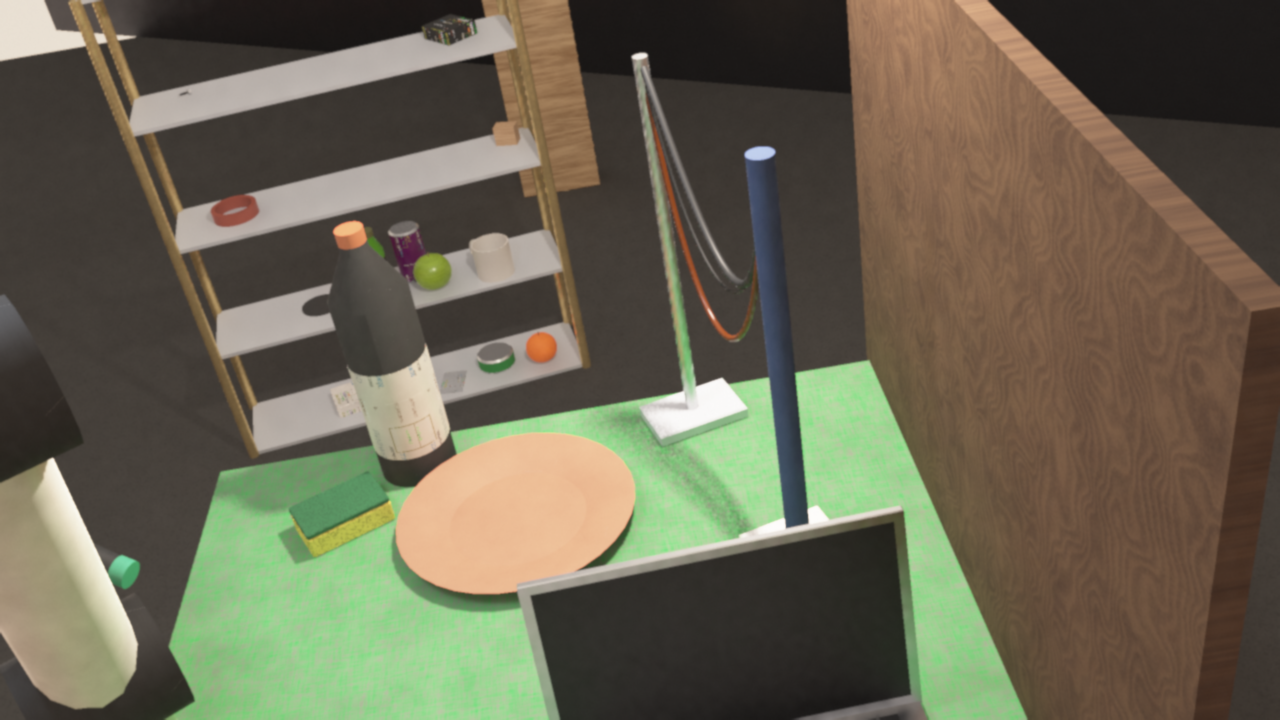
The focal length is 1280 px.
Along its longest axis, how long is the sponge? 0.10 m
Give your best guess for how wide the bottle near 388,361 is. 0.09 m
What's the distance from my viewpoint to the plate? 1.39 m
